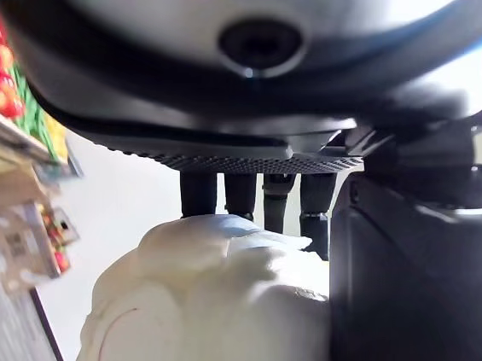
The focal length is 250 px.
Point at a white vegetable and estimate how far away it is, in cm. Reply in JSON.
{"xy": [208, 318], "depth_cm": 6.6}
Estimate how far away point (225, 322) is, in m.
0.064
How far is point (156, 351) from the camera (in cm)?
6.7
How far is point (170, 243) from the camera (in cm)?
8.5
